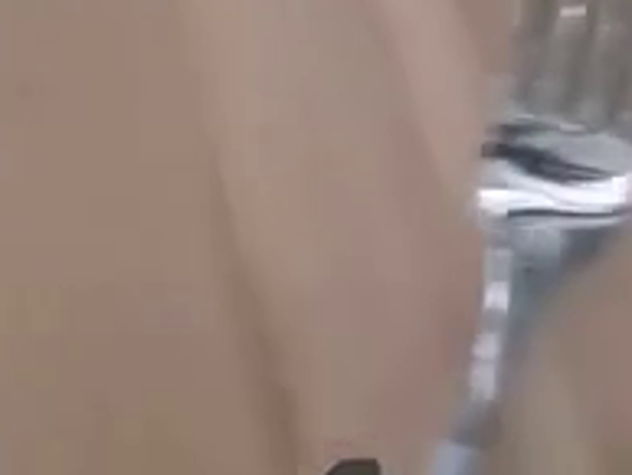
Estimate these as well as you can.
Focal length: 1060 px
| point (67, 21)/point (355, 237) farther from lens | point (67, 21) |
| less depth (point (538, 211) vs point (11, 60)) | point (538, 211) |
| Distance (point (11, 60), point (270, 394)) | 7cm |
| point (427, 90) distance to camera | 17cm |
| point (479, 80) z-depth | 16cm |
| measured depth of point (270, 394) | 16cm |
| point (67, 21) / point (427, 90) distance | 6cm |
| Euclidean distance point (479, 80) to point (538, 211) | 2cm |
